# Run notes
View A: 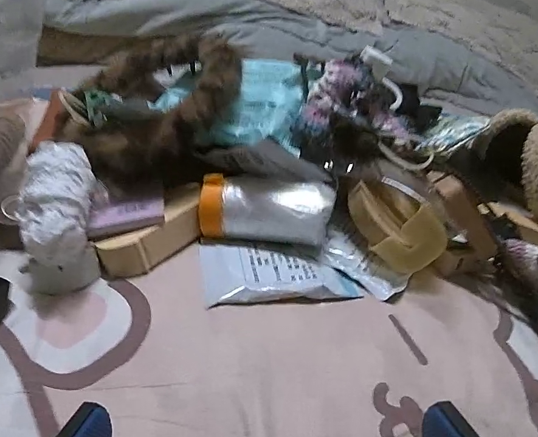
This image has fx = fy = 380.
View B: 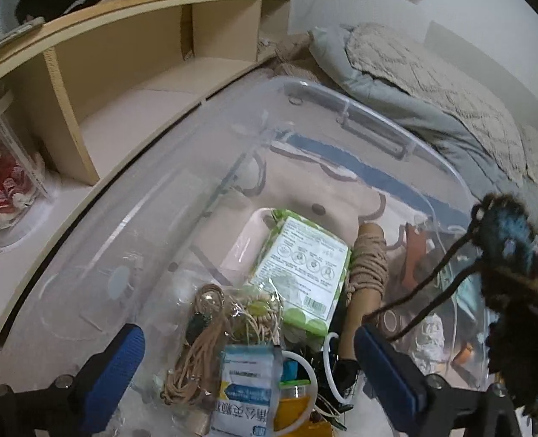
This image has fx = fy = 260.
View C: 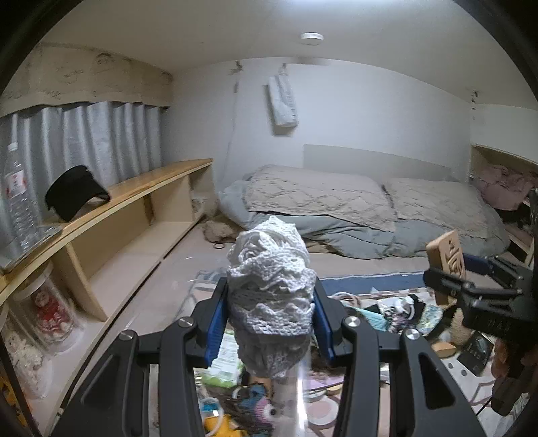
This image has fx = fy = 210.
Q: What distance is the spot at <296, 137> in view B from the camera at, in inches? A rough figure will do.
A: It's 21 in away.
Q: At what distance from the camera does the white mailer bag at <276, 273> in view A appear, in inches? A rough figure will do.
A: Around 9 in.
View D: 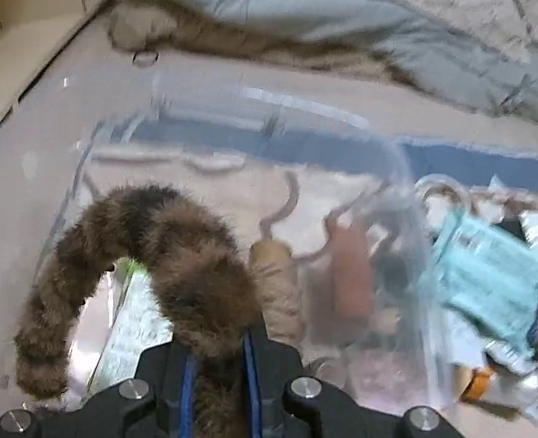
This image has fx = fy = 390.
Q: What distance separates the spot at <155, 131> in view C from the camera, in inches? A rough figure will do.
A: About 39 in.
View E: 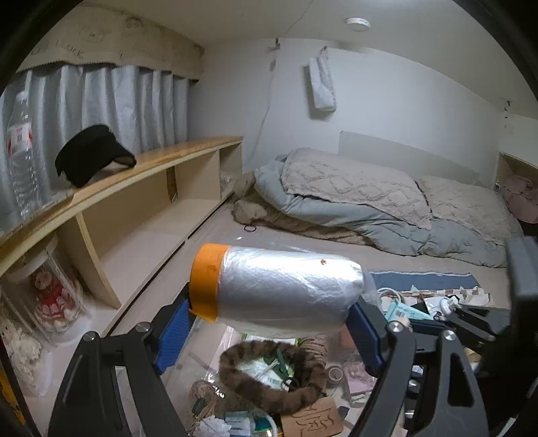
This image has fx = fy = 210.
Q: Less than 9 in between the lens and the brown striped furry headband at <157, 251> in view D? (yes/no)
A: Yes
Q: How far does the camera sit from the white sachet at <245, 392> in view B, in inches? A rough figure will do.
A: Roughly 7 in from the viewpoint.
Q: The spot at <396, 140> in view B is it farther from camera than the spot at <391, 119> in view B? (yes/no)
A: No
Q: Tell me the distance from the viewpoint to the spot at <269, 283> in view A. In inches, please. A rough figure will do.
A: It's roughly 8 in from the lens.
